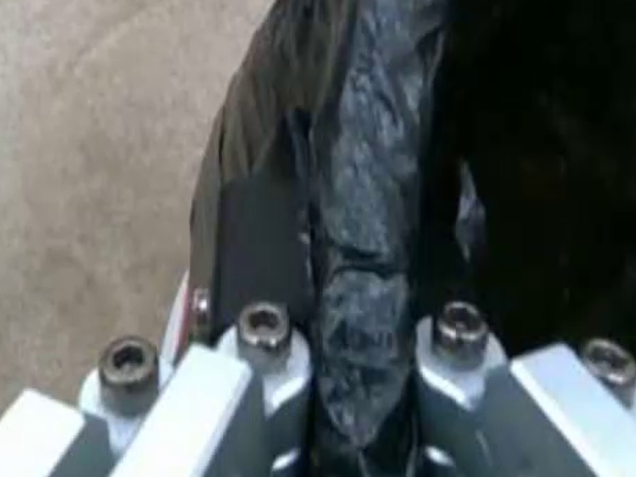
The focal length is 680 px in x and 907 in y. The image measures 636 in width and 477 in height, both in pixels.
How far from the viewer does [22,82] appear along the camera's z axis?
0.498 meters

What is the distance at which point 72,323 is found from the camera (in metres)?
0.438

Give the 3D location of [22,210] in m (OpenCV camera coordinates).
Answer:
(-0.209, -0.015, 0.460)

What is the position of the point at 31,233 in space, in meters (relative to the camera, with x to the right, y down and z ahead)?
(-0.200, -0.003, 0.454)

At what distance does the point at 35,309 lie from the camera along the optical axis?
1.426 ft

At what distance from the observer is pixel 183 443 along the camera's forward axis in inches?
3.00

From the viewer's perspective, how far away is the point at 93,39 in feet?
1.726

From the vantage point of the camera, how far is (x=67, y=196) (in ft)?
1.543

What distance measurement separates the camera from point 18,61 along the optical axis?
505mm

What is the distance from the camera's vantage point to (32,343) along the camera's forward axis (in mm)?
427

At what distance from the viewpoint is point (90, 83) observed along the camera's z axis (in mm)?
510
